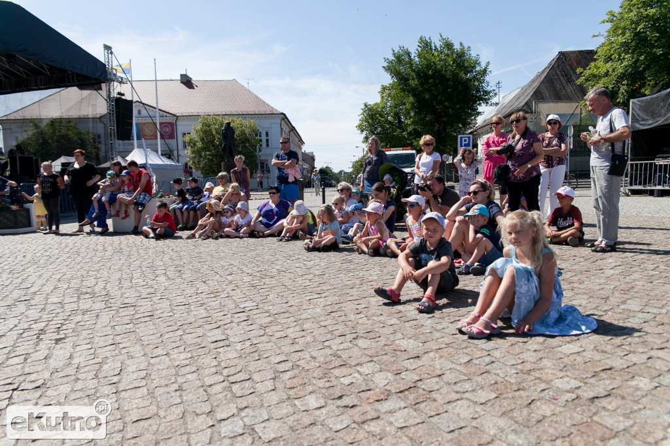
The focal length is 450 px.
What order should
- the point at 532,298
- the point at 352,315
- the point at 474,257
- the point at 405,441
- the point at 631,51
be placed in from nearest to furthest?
the point at 405,441 < the point at 532,298 < the point at 352,315 < the point at 474,257 < the point at 631,51

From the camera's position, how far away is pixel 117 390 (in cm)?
277

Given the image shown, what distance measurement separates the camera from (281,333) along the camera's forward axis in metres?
3.63

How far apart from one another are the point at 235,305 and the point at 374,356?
1.89m

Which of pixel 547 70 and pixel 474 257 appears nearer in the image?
pixel 474 257

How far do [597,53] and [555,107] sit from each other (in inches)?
407

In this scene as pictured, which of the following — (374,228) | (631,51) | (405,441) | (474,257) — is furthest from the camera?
(631,51)

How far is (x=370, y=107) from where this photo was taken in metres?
47.3

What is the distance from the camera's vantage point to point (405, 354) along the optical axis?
3109 millimetres

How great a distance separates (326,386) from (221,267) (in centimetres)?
419

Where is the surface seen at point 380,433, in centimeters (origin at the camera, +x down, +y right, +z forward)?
(104, 22, 220)

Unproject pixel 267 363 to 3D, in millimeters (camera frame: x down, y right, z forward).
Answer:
(965, -461, 3061)

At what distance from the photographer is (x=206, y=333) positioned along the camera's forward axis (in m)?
3.70

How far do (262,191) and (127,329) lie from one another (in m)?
44.5

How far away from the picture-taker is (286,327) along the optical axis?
3.77m

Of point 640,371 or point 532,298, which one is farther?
point 532,298

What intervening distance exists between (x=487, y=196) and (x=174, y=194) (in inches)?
638

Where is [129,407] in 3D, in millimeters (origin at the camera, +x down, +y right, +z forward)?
(1061, -1178, 2557)

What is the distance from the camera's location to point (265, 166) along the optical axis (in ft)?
193

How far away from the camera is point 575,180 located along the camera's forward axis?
969 inches

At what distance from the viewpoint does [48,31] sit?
563 inches

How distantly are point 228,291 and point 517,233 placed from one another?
3182mm

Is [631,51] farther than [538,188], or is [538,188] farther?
[631,51]
